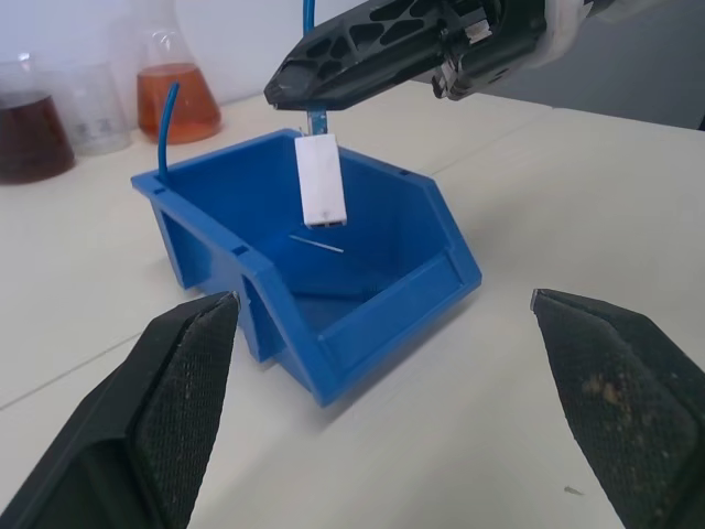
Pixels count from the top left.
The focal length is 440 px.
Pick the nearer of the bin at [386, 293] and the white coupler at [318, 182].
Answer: the white coupler
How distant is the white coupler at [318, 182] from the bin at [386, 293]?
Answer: 6.7 cm
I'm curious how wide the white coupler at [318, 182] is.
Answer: 1.7 cm
